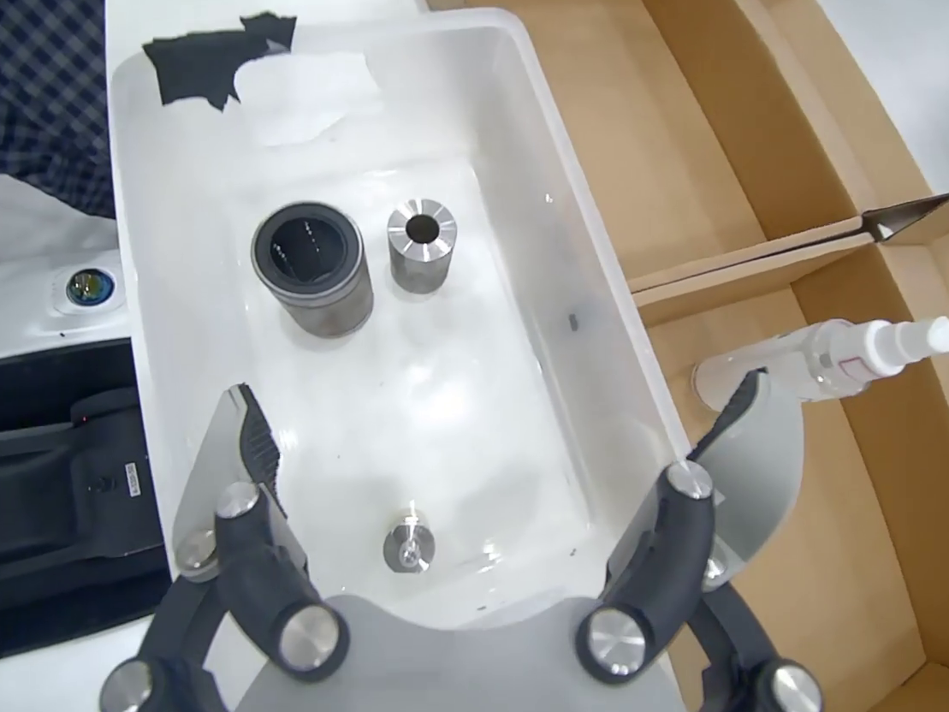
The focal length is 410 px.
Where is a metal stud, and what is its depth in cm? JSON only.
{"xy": [411, 546], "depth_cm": 23.1}
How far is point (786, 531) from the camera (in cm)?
26.8
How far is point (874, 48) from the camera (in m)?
1.46
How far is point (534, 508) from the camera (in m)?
0.25
